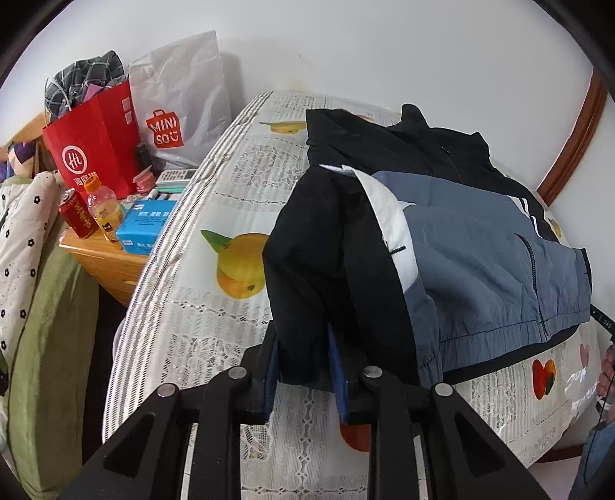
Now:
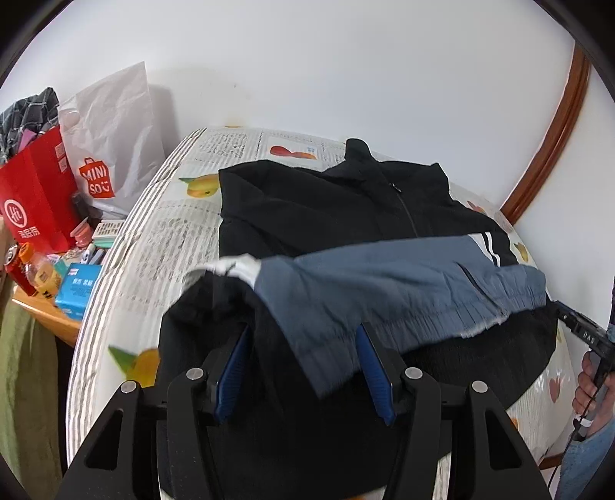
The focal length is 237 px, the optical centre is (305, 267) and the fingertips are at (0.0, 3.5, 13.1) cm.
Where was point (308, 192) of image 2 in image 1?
[377, 136]
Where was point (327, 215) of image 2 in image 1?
[396, 153]
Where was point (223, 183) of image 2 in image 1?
[309, 118]
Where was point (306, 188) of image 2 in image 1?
[374, 136]
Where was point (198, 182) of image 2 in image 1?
[279, 125]
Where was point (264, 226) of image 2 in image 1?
[346, 150]
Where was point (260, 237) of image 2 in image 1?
[343, 158]
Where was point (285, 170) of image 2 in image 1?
[356, 119]
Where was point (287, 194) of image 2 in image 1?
[359, 137]
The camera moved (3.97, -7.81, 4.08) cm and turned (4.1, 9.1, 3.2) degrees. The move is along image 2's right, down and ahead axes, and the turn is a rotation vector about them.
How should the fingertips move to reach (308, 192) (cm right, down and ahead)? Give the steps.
Match in image 1: (377, 136)
Lens distortion: too large to triangulate
Depth by eye ≈ 29.0 cm
Right of the camera ≈ 0.5 cm
Down from the camera ≈ -9.4 cm
Offset = (right, down, depth) - fingertips = (0.5, -9.4, 29.0) - (0.0, 3.5, 13.1) = (0.5, -12.9, 15.9) cm
Would the fingertips close on that exact spot? no
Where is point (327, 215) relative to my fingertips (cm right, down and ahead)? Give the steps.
Match in image 1: (396, 153)
Lens distortion: too large to triangulate
Depth by eye ≈ 24.9 cm
Right of the camera = (x - centre x) × depth / focal length = (327 - 305) × 24.9 / 237 = 2.3 cm
Down from the camera = (y - centre y) × depth / focal length = (215 - 267) × 24.9 / 237 = -5.5 cm
Offset = (right, down, depth) - fingertips = (2.3, -5.5, 24.9) - (0.0, 3.5, 13.1) = (2.3, -9.0, 11.8) cm
Would the fingertips close on that exact spot? no
